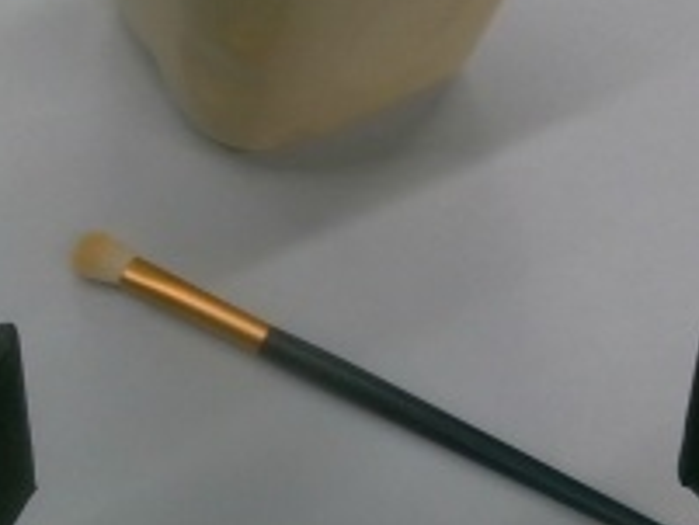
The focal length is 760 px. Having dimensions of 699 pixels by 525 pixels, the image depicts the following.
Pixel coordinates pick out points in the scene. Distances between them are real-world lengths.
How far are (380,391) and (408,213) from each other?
4.7 centimetres

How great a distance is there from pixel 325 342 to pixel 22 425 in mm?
94

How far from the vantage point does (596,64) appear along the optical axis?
0.22 m

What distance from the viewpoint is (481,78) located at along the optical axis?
21.3 centimetres

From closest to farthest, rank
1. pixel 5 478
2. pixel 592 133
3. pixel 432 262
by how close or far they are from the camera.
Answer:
1. pixel 5 478
2. pixel 432 262
3. pixel 592 133

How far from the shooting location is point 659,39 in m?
0.23

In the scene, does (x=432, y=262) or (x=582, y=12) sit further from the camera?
(x=582, y=12)

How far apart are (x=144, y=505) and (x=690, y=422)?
109 millimetres

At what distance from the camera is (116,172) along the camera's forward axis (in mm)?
184

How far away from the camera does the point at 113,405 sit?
6.41 inches

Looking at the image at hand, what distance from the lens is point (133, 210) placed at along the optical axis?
0.595 ft

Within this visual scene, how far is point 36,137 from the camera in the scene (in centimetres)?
18.5

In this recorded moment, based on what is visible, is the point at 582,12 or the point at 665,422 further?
the point at 582,12

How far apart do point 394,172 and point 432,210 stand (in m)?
0.01

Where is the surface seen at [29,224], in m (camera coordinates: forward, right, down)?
(0.176, -0.077, -0.009)

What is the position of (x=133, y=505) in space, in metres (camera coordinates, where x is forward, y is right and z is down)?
(0.155, -0.046, 0.052)

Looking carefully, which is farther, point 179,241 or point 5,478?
point 179,241

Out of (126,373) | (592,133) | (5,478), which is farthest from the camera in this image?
(592,133)

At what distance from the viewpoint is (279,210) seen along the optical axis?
18.8 cm

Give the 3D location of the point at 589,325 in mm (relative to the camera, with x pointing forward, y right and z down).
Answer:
(189, 58, 16)

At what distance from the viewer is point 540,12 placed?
8.85 inches

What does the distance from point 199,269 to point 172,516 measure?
0.188ft

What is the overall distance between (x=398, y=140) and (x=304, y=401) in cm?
7.4
